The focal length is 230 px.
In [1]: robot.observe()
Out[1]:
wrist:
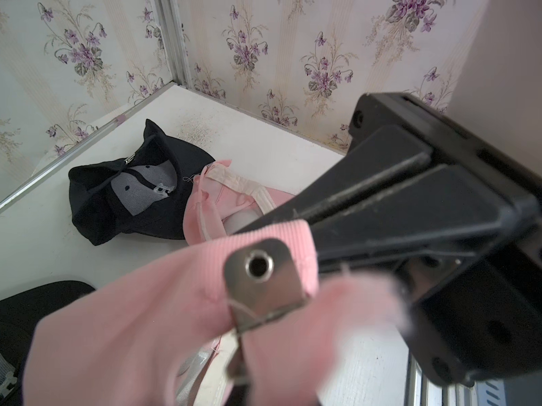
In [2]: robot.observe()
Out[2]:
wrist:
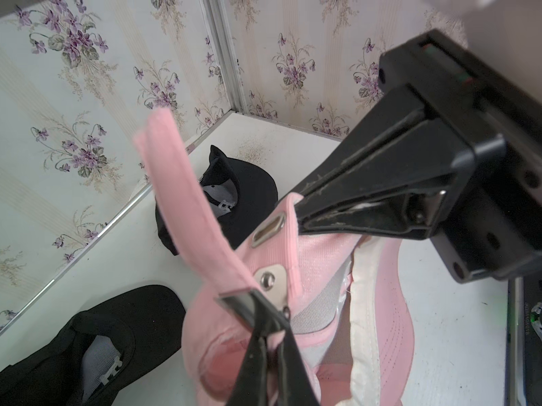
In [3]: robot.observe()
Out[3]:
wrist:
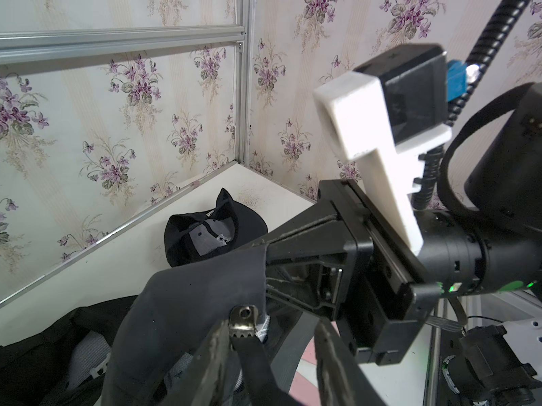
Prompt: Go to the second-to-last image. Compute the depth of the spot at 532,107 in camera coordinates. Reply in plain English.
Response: Approximately 74 mm.

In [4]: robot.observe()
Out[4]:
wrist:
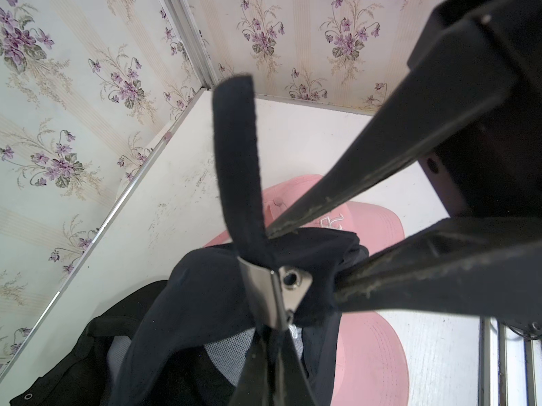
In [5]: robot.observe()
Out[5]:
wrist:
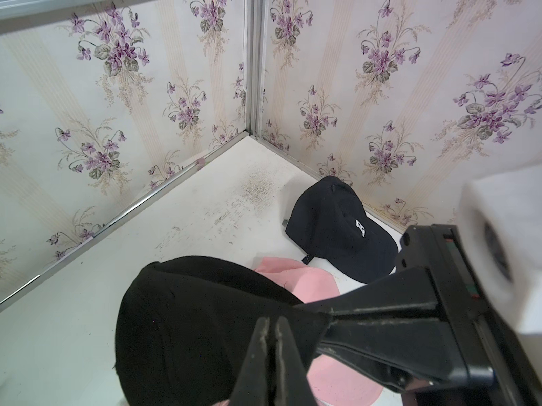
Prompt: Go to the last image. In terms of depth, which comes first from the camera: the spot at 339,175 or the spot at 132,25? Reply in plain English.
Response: The spot at 132,25, it seems.

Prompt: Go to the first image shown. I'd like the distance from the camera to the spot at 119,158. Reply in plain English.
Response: About 459 mm from the camera.

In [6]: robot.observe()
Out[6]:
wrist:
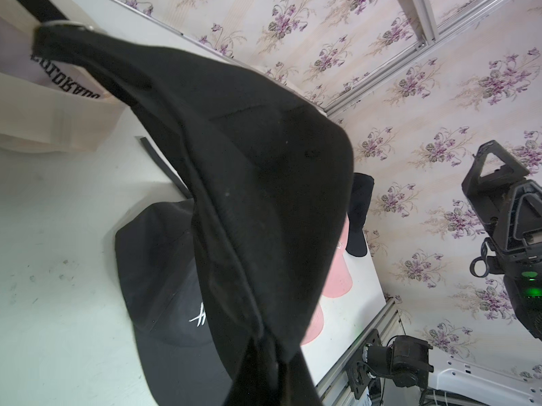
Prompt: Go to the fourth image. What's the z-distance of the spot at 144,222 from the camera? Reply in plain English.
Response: Close to 512 mm.

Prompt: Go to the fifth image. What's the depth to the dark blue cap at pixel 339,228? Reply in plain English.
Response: It's 471 mm away.

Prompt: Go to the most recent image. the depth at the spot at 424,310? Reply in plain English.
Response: The spot at 424,310 sits about 785 mm away.

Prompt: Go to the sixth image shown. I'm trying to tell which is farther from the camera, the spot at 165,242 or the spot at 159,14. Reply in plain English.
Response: The spot at 159,14 is more distant.

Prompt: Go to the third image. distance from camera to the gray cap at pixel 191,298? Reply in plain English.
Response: Roughly 127 mm.

